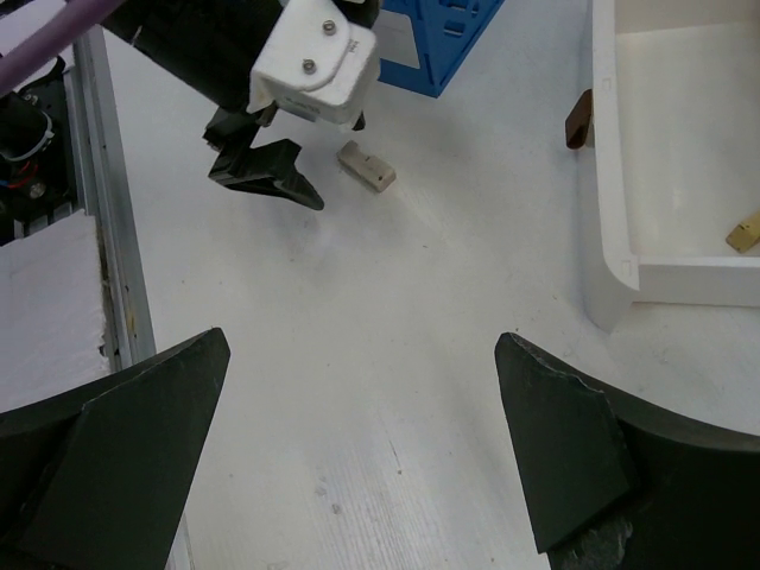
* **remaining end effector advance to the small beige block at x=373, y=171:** 23.6 centimetres
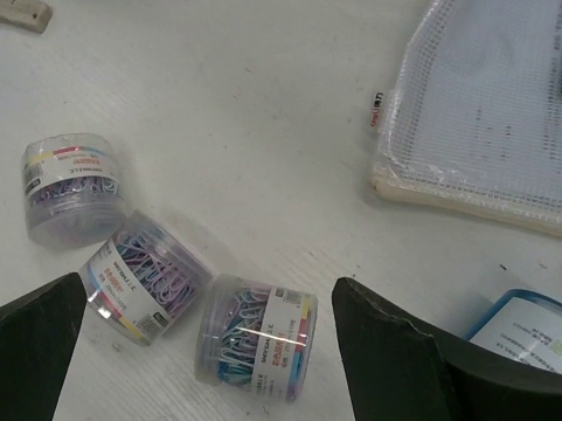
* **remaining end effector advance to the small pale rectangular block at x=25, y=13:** 25.7 centimetres
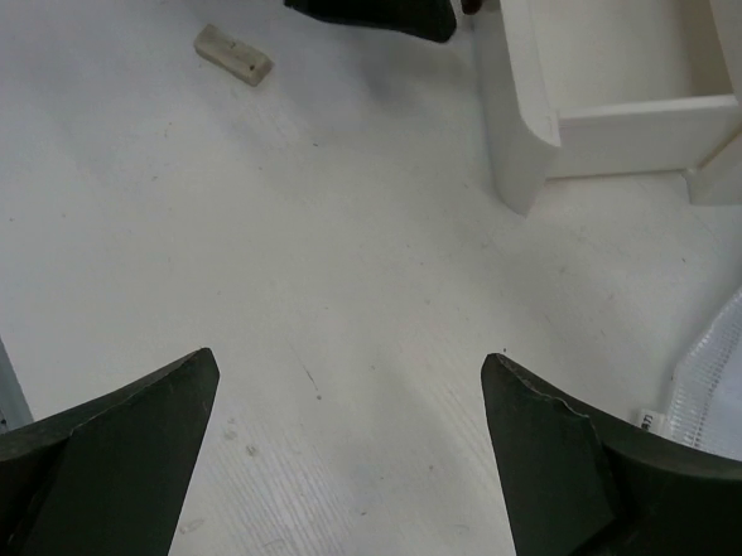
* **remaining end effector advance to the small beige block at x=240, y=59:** 25.8 centimetres
